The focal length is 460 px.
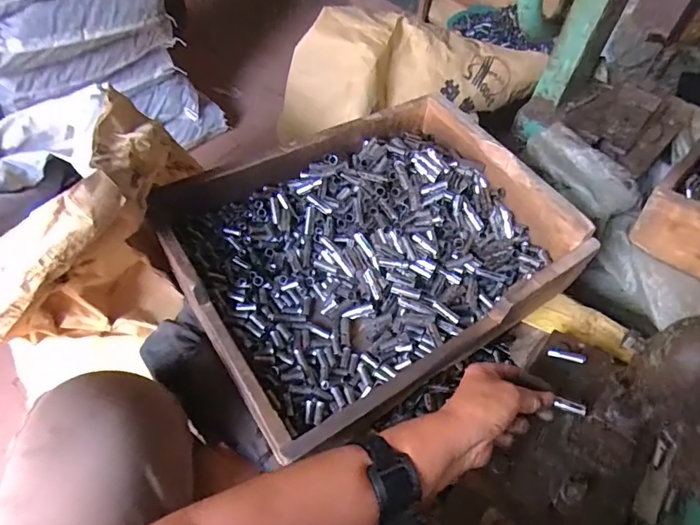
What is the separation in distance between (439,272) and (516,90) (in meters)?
0.606

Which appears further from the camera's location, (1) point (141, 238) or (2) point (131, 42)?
(2) point (131, 42)

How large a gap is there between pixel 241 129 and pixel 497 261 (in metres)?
0.928

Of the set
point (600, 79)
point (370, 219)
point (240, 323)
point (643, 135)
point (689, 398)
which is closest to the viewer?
point (689, 398)

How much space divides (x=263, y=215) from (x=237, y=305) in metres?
0.134

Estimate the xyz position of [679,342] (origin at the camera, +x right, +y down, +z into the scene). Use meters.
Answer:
(0.233, 0.056, 0.317)

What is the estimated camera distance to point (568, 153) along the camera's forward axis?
27.18 inches

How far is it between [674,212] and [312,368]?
20.23 inches

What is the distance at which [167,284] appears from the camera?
0.604m

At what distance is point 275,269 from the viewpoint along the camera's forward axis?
1.963 feet

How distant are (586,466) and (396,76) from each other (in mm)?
752

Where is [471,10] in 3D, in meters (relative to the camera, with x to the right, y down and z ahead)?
(0.338, -0.701, 1.274)

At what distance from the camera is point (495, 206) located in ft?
2.062

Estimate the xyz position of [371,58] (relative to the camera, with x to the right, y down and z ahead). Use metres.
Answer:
(0.039, -0.376, 0.847)

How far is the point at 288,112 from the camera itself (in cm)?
94.4

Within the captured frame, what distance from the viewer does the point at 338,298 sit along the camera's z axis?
573 millimetres

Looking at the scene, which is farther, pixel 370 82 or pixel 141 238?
pixel 370 82

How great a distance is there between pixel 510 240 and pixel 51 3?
2.877 ft

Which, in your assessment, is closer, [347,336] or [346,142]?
[347,336]

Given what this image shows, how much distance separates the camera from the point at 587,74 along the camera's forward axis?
770 millimetres

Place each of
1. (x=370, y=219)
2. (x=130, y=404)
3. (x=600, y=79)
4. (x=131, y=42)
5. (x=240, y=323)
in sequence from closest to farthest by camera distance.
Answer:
1. (x=130, y=404)
2. (x=240, y=323)
3. (x=370, y=219)
4. (x=600, y=79)
5. (x=131, y=42)

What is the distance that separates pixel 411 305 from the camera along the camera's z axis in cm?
57.3

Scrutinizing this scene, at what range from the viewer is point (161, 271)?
593 millimetres
